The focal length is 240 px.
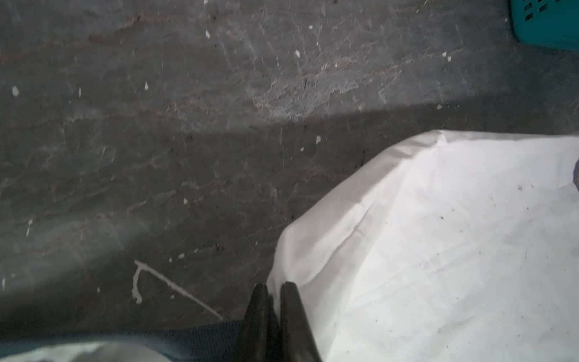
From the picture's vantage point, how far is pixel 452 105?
249mm

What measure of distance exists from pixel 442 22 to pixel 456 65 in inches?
1.70

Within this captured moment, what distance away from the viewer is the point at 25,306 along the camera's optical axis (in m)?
0.138

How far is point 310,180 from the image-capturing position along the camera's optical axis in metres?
0.198

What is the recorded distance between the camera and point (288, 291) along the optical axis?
3.50 inches

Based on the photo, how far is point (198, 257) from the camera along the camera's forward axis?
0.169m

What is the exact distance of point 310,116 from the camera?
0.198 meters

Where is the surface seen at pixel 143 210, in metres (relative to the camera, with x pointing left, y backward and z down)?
(0.098, -0.158, 0.018)

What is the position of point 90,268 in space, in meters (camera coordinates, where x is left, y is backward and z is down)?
(0.124, -0.148, 0.051)

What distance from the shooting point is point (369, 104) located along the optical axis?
0.714 ft

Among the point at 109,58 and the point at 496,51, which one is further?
the point at 496,51

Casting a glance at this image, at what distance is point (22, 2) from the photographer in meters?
0.136

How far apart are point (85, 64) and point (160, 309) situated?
158 millimetres

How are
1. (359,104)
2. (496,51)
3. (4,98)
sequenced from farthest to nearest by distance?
(496,51)
(359,104)
(4,98)

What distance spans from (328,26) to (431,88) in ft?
0.386

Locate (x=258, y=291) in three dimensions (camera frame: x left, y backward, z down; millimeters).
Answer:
(11, -89, 36)

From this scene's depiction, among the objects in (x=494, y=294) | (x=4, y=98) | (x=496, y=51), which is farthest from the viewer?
(x=496, y=51)

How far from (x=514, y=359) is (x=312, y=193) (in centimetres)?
23.5

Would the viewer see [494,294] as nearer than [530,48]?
Yes

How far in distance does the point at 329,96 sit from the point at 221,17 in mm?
103

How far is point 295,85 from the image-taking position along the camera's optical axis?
19.5cm

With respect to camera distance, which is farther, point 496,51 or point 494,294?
point 496,51

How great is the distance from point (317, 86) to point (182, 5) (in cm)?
11.7
